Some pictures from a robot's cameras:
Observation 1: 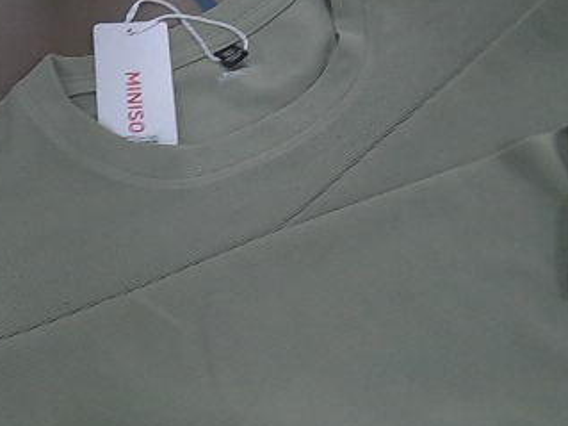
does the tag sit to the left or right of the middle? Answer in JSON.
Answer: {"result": "left"}
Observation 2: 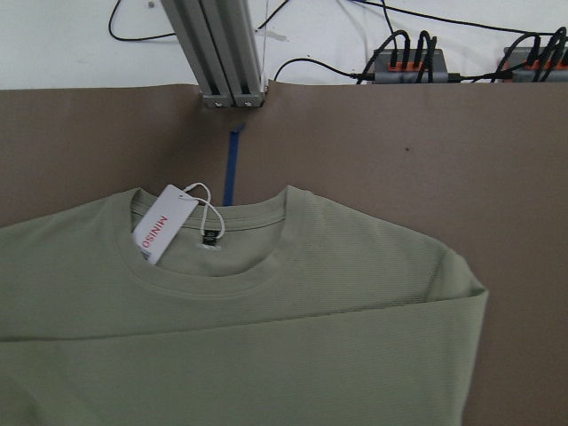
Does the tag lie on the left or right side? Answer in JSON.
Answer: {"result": "left"}
